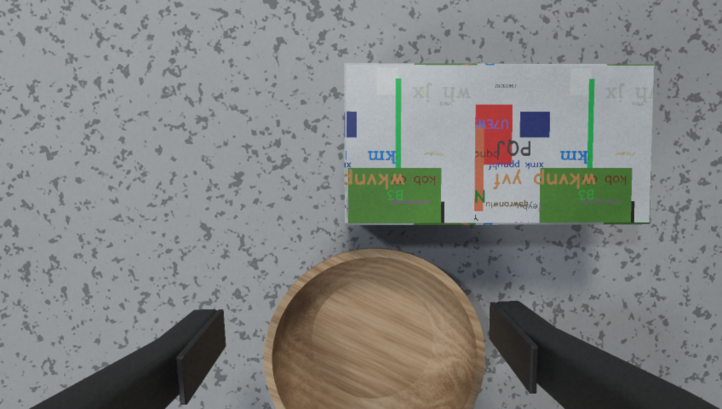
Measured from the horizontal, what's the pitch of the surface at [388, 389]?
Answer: 0°.
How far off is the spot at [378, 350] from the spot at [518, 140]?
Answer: 11.7 centimeters.
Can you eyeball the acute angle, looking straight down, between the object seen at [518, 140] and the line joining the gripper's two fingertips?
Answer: 1°.
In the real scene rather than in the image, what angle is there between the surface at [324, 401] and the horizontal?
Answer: 40°.
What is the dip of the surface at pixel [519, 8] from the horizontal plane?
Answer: 0°.
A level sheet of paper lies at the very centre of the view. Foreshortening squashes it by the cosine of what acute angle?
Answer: 3°.
